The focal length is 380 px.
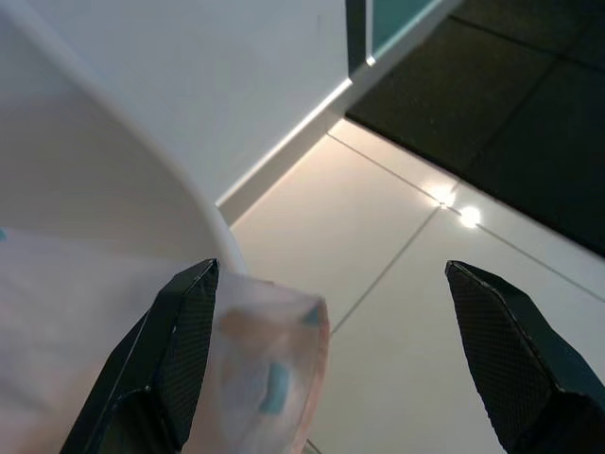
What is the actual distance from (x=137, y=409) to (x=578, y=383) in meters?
0.076

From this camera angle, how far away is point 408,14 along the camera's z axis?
3.615ft

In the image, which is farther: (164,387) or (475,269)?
(475,269)

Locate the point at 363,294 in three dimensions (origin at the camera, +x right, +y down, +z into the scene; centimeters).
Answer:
(13.4, 15.9, 84.2)

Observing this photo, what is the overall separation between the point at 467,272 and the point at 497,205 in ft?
2.959

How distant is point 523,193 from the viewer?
90.3 cm

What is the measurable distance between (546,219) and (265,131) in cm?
68.2

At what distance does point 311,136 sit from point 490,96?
51.0 centimetres

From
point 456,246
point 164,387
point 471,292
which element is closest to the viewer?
point 164,387

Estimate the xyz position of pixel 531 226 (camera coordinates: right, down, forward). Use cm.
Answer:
(52.5, 1.0, 87.2)

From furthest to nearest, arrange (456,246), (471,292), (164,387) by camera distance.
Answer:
(456,246), (471,292), (164,387)

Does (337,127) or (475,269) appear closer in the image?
(475,269)

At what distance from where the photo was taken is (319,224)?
92.3 centimetres

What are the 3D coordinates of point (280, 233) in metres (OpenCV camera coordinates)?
(-0.054, 0.026, 0.923)

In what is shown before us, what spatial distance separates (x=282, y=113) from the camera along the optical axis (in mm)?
912

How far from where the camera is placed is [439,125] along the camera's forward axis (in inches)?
40.30

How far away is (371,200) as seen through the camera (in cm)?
93.5

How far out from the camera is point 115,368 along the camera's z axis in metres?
0.073

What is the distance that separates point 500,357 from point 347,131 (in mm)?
1004

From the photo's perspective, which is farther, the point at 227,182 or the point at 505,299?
the point at 227,182

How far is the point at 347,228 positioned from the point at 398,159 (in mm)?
239

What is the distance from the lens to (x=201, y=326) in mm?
95

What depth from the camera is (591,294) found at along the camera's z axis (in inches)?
31.12
